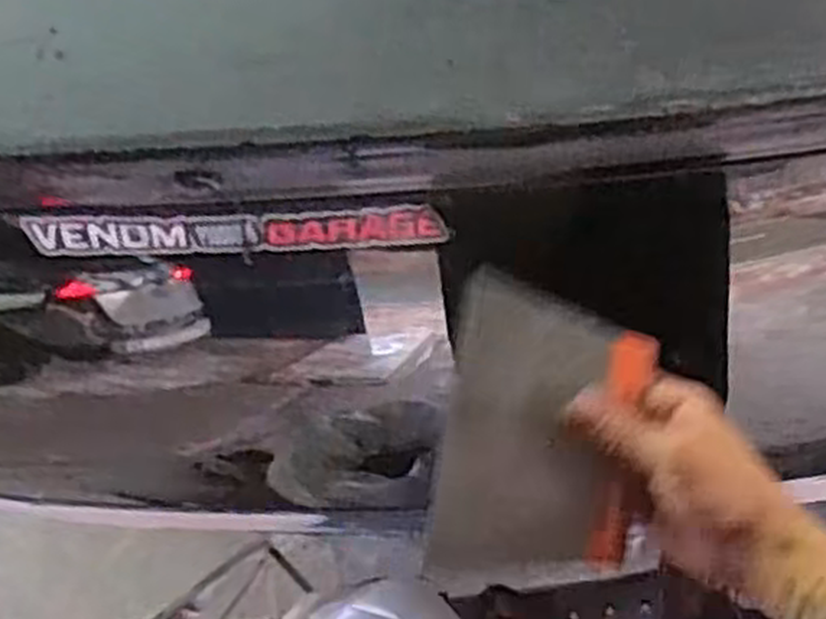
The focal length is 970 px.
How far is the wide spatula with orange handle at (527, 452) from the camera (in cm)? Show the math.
Edges: (498, 270), (451, 588)
Real size ~ 16.3 cm
Size in pixels = sqrt((498 - 451)**2 + (588 - 270)**2) = 321 px
Distance from the camera = focal length * real size / size in pixels = 970 * 16.3 / 321 = 49.3 cm
